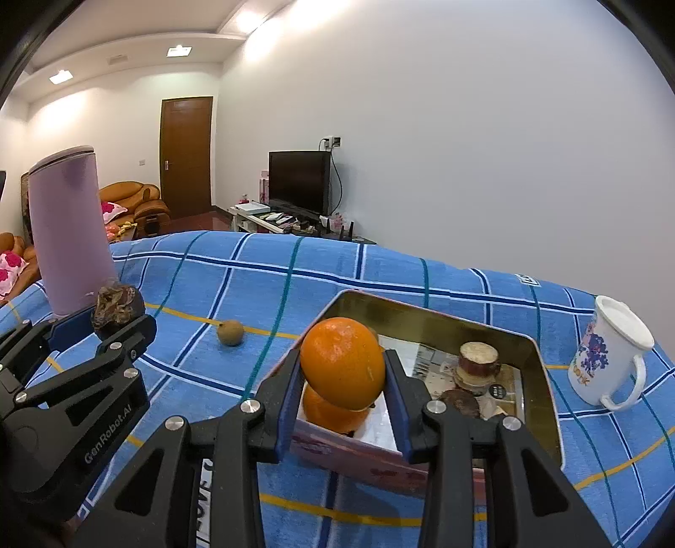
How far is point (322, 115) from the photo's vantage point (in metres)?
1.631

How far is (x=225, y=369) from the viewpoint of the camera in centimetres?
20.7

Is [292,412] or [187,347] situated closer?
[292,412]

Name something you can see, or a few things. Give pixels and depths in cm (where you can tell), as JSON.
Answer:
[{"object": "orange", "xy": [343, 363], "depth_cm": 9.8}, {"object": "white mug", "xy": [608, 354]}, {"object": "open tin box", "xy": [540, 373], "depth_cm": 16.3}]

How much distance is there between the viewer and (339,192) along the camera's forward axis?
67.59 inches

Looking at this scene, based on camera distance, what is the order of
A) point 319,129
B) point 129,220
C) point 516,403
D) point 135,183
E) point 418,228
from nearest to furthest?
point 516,403 < point 418,228 < point 319,129 < point 129,220 < point 135,183

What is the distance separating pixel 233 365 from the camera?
21.3 cm

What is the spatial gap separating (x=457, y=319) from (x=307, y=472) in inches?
7.06

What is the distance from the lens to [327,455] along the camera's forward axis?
130mm

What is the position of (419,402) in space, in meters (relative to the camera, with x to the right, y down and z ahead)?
(0.026, 0.038, 0.078)

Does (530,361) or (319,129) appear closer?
(530,361)

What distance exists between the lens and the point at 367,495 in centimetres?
12.3

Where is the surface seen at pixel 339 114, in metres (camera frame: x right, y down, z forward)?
(-0.008, -1.234, 1.513)

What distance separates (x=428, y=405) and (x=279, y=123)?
8.558 feet

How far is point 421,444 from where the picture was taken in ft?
0.204

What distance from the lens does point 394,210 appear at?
144.2 centimetres

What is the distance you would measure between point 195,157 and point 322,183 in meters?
3.241

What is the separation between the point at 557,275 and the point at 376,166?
46.28 inches
